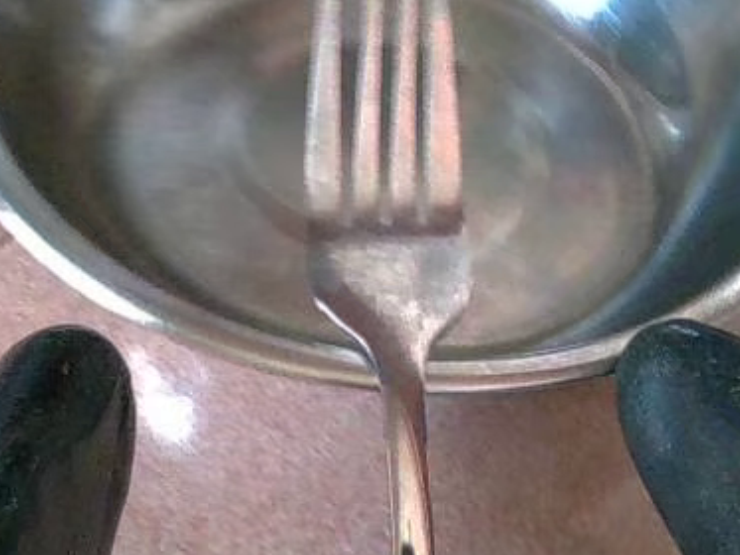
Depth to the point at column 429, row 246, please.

The depth is 12.7 cm.

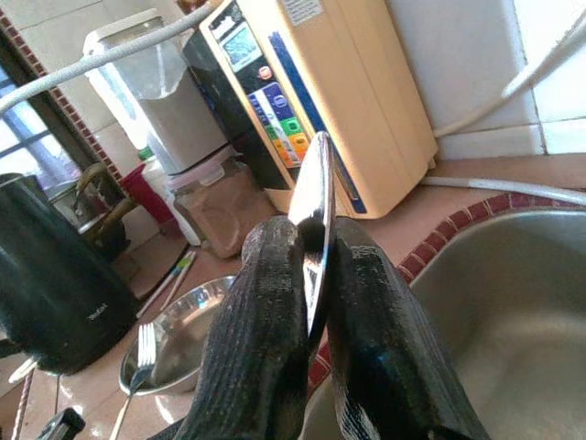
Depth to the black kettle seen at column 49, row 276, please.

The depth is 47.7 cm.

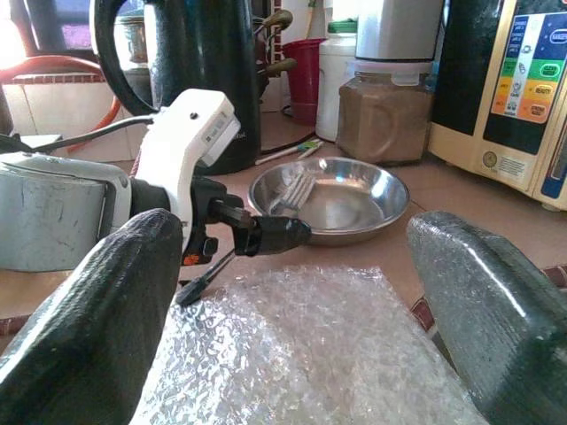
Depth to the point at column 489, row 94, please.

The depth is 41.8 cm.

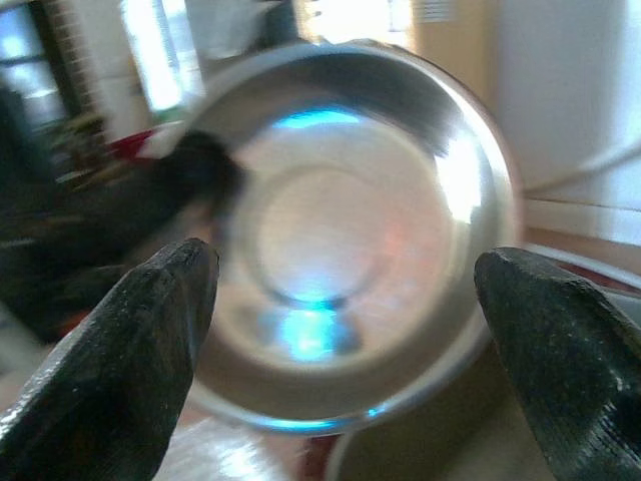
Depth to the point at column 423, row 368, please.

The depth is 15.8 cm.

